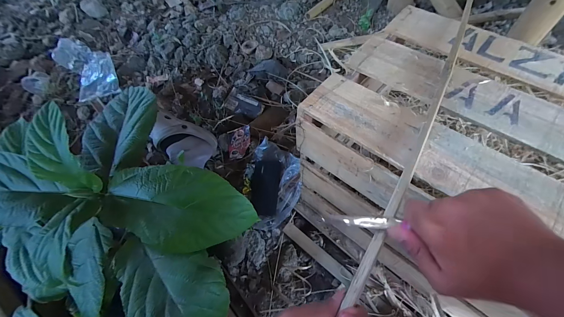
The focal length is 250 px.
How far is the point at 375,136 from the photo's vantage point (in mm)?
343

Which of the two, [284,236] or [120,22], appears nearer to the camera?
[284,236]

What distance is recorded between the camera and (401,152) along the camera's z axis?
1.072 feet

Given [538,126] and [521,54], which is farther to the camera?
[521,54]

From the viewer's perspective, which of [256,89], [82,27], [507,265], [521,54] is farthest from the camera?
[82,27]

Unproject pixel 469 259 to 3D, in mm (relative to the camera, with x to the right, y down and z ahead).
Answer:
(151, 82, 200)

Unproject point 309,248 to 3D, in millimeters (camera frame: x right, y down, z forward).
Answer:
(70, 233, 644)

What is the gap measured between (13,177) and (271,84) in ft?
2.398

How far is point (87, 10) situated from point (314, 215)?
4.247 ft

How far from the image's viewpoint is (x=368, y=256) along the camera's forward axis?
0.823 ft

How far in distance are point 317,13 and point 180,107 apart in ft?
2.255

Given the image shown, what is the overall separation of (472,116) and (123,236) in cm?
51.6

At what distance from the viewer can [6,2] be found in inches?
43.75

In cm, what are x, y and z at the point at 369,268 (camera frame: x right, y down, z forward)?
(8.6, 10.8, 24.5)

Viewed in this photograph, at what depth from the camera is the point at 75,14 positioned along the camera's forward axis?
1072 millimetres

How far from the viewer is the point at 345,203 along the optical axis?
1.602ft

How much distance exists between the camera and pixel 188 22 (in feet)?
3.469

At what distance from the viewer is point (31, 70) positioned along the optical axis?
0.907 metres

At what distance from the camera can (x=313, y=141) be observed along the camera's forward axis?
16.12 inches

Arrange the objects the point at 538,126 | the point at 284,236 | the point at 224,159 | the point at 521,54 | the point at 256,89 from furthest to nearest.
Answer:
the point at 256,89 → the point at 224,159 → the point at 284,236 → the point at 521,54 → the point at 538,126

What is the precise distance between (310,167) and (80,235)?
0.387 m

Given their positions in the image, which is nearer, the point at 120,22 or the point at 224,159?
the point at 224,159

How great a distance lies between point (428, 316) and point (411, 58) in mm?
523
